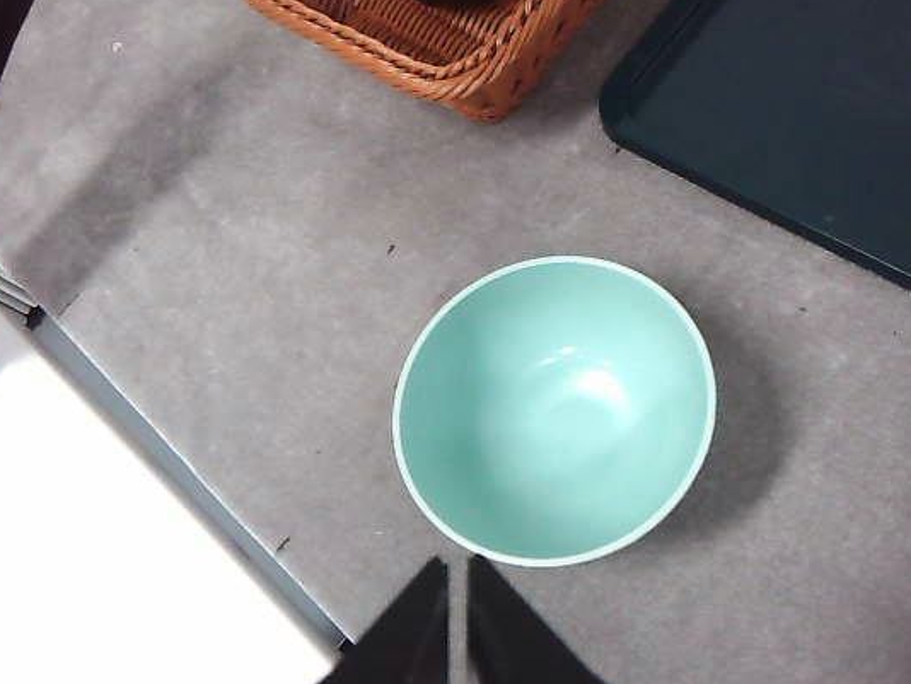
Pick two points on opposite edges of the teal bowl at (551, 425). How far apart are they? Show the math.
Physical size ≈ 11.5 cm
Opposite edges: (394, 411), (713, 411)
Size in the image = 713 - 394 = 319 px
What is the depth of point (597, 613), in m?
0.303
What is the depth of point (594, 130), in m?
0.379
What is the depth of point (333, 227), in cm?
41.6
